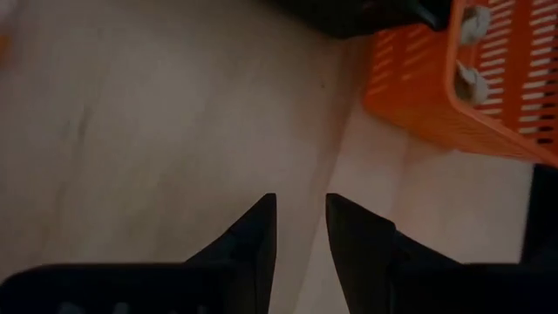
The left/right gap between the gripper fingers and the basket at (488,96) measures 123 millimeters right.
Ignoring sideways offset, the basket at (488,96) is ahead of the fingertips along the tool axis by 87 millimeters.
